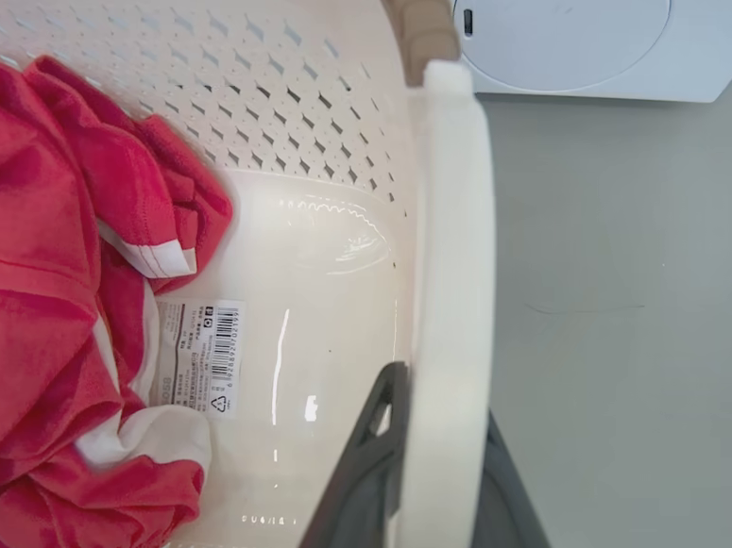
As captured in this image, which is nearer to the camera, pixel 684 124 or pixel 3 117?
pixel 3 117

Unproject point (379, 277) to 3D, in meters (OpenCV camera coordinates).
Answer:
(0.007, 0.002, 0.223)

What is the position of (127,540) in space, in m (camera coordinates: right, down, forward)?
(-0.094, 0.105, 0.180)

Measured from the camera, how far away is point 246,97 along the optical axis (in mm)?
197

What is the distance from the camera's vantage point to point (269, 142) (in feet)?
0.694

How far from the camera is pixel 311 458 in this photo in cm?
20.7

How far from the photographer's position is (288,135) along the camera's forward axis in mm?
206

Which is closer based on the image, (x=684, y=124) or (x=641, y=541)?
(x=641, y=541)

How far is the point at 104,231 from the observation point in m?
0.210

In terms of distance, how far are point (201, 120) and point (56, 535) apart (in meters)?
0.175

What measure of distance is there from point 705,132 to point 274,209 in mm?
220

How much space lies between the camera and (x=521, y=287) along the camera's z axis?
0.231m

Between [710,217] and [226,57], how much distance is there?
0.754 feet

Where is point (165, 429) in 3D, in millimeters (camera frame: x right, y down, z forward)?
(-85, 66, 201)

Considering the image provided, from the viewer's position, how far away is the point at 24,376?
0.603ft

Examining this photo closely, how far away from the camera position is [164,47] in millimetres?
189

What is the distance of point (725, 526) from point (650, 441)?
50 mm

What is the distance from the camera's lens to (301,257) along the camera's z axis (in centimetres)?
23.0

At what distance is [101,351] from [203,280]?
0.175 ft

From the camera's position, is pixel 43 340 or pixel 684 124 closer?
pixel 43 340
